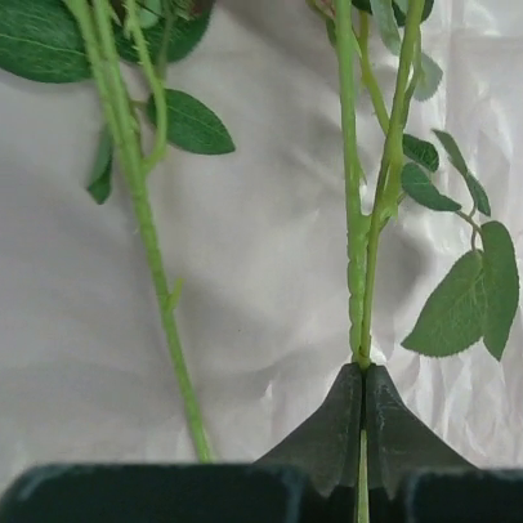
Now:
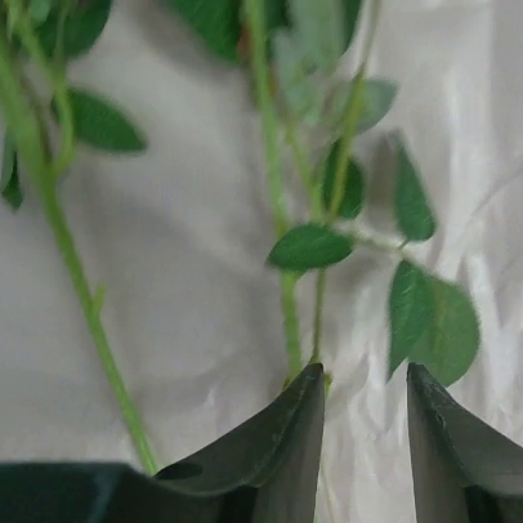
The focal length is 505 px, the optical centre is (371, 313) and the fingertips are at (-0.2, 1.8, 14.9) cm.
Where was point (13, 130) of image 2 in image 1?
[113, 127]
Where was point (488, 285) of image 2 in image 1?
out of view
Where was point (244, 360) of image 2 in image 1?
[302, 356]
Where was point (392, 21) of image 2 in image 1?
[463, 55]
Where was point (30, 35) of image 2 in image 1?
[142, 39]
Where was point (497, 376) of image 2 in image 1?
out of view
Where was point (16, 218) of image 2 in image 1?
[101, 211]
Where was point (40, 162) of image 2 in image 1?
[135, 158]
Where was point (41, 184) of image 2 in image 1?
[133, 179]
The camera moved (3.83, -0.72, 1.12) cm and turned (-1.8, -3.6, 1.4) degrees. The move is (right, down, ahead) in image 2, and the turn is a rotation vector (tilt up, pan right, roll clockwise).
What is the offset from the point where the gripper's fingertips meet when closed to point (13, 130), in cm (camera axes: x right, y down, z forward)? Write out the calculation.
In image 1: (113, 127)
Lens distortion: small
Corrected for the turn = (113, 127) rotated by (1.8, 3.6, -1.4) degrees = (145, 121)
Parallax in x = 145 - 13 = 132 px
Pixels from centre = 145 - 371 = -226 px
Depth = (focal length * move right - pixels from centre * move ahead) / parallax = (505 * 3.83 - (-226) * 1.12) / 132 = (1934.15 - (-253.12)) / 132 = 2187.27 / 132 = 16.6 cm
Right of the camera ~ -12.0 cm
Down from the camera ~ -6.0 cm
Offset = (right, down, depth) - fingertips = (-12.0, -6.0, 16.6) - (-0.2, 1.8, 14.9) = (-11.8, -7.8, 1.7) cm
Between the fingers? no
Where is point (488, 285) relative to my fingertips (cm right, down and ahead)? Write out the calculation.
In image 1: out of view, so can't triangulate
Depth ~ 21.0 cm
Right of the camera = (x - centre x) * depth / focal length = (488 - 371) * 21.0 / 505 = 4.9 cm
Down from the camera = (y - centre y) * depth / focal length = (285 - 313) * 21.0 / 505 = -1.2 cm
Offset = (right, down, depth) - fingertips = (4.9, -1.2, 21.0) - (-0.2, 1.8, 14.9) = (5.1, -3.0, 6.1) cm
Between the fingers? no
